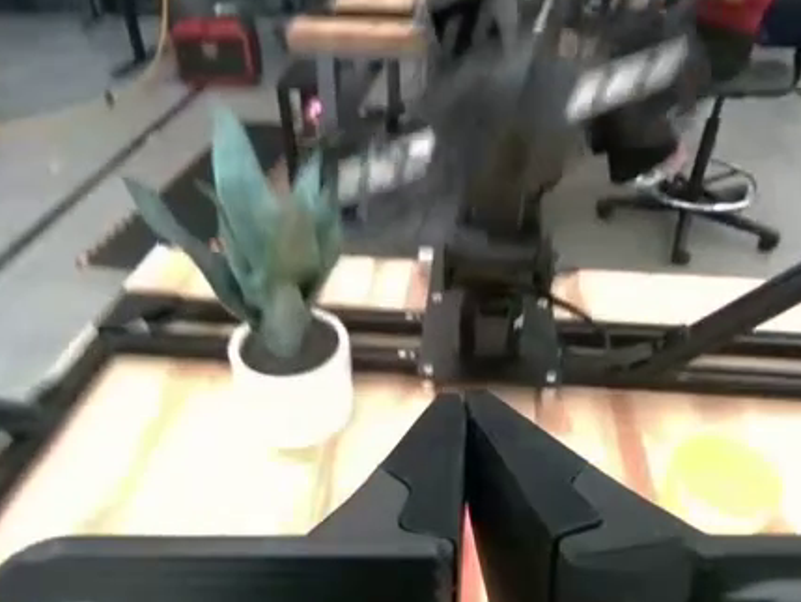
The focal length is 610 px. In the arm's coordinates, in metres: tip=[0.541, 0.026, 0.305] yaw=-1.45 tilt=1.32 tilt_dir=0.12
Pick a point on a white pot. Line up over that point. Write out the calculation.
White pot: at (290, 372)
Where the gripper would land: below the image
Error right in the image ≈ -0.098 m
Error up in the image ≈ 0.273 m
Image right, in the arm's axes = (cos(yaw), sin(yaw)) = (cos(-1.45), sin(-1.45)) = (0.121, -0.993)
Image up, in the arm's axes = (-sin(yaw), cos(yaw)) = (0.993, 0.121)
Move = error right × image right + error up × image up = -0.098 × (0.121, -0.993) + 0.273 × (0.993, 0.121) = (0.259, 0.130) m
New position = tip + move = (0.541, 0.026) + (0.259, 0.130) = (0.800, 0.156) m
Length of the move = √(0.259² + 0.130²) = 0.290 m
Lined up to begin with (within 0.02 m)? 0.290 ≥ 0.02, so no
